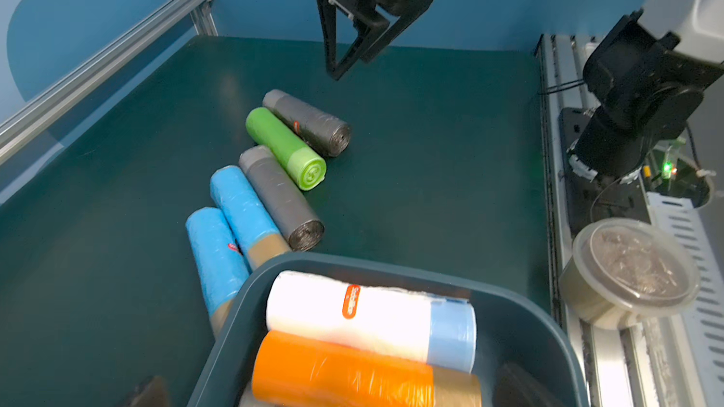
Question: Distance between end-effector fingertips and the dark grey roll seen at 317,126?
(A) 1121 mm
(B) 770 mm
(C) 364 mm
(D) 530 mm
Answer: (C) 364 mm

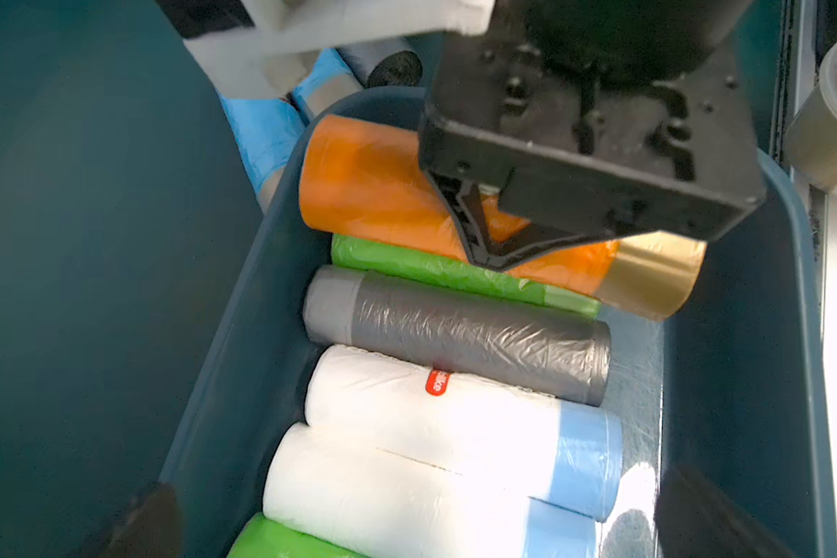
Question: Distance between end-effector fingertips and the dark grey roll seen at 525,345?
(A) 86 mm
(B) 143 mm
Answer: (B) 143 mm

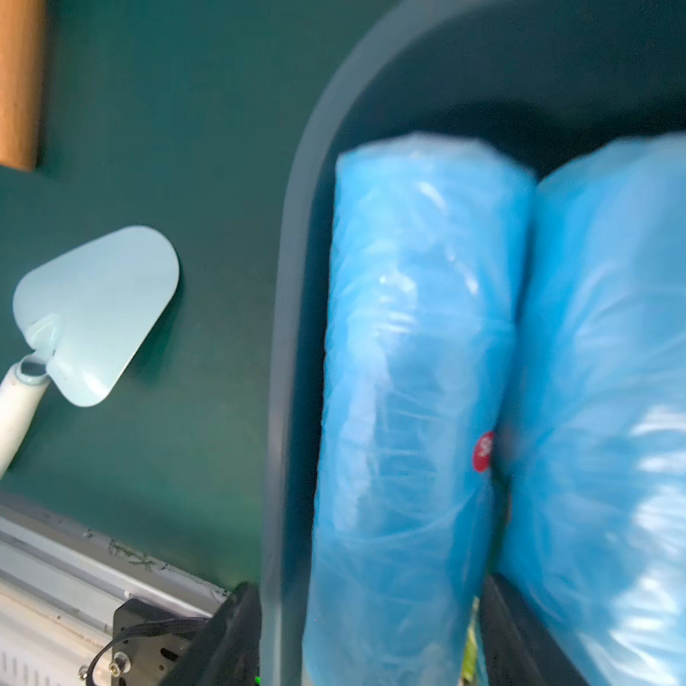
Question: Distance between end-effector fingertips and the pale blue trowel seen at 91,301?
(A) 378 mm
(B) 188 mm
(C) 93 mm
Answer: (B) 188 mm

